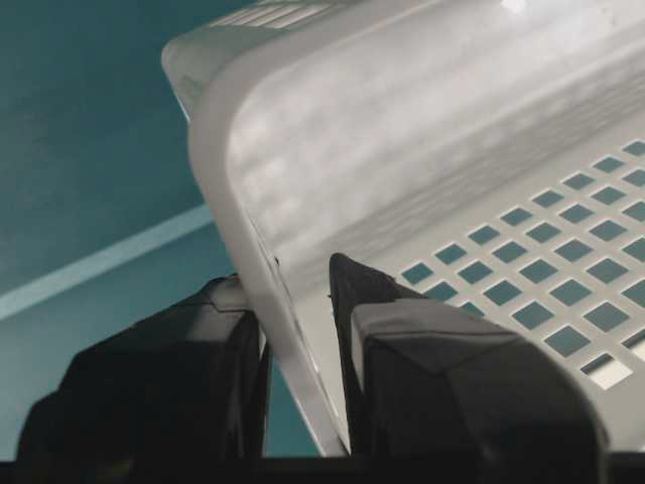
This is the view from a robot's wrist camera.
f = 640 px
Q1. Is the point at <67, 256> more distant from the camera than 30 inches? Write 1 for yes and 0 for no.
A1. 0

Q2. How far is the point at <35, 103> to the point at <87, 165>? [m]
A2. 0.041 metres.

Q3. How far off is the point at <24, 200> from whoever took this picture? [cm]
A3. 34.7 centimetres.

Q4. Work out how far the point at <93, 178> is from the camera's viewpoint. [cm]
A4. 35.6 centimetres.

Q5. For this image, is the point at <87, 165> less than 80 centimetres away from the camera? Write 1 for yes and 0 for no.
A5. 1

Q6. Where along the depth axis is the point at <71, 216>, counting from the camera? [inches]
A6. 14.1 inches.

